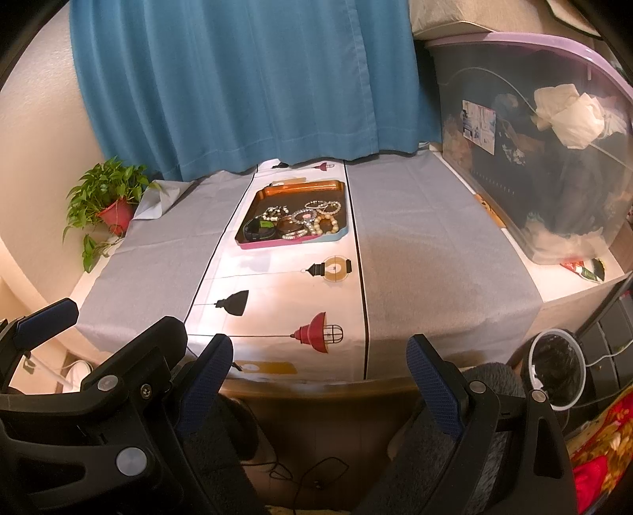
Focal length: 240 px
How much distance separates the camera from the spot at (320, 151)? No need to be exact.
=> 76 cm
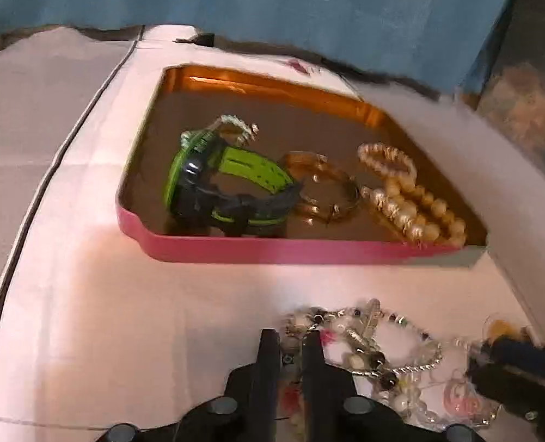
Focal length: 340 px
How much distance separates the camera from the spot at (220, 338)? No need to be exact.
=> 13 cm
